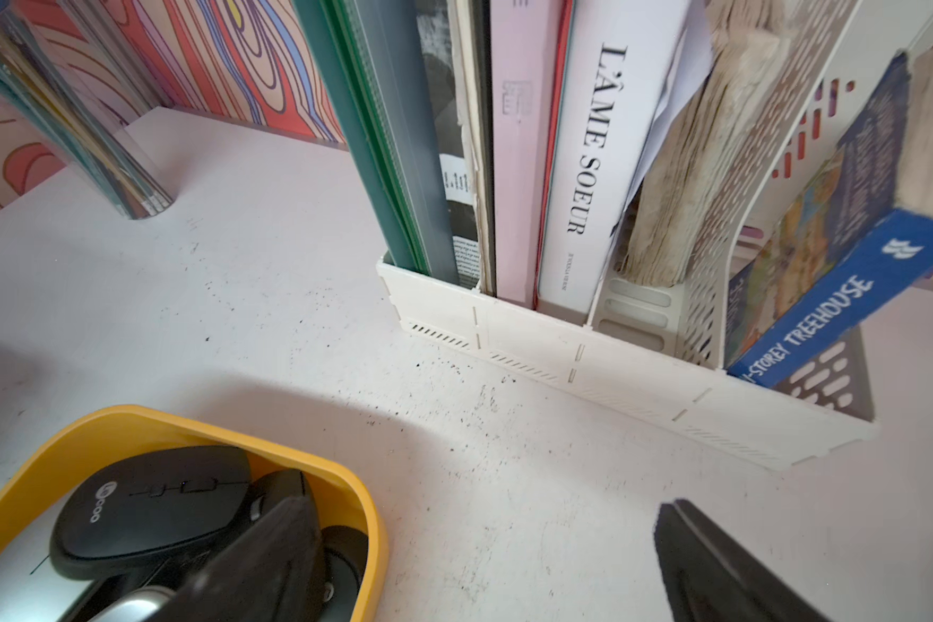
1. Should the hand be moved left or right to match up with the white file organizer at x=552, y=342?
Right
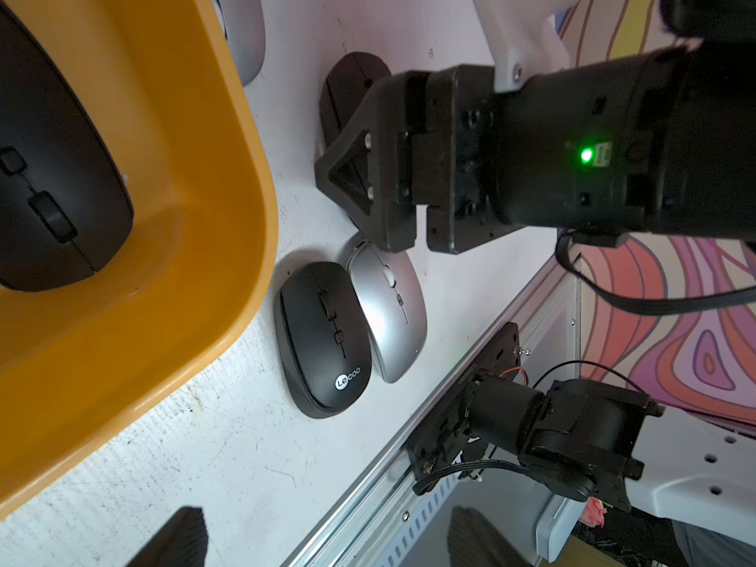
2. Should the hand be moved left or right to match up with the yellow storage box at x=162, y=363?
Left
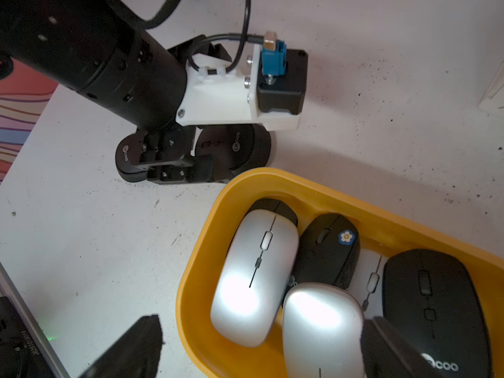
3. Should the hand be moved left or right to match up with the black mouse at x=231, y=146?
Left
